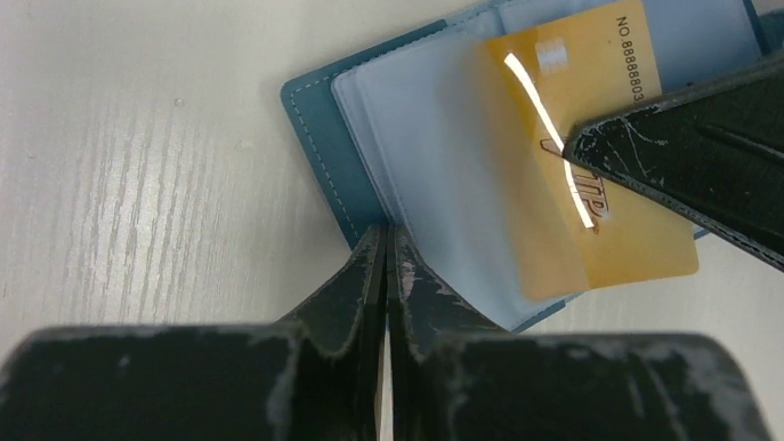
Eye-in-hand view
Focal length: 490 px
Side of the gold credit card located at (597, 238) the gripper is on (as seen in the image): left
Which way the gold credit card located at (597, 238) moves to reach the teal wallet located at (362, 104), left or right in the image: left.
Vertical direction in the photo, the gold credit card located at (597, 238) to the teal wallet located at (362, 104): up.
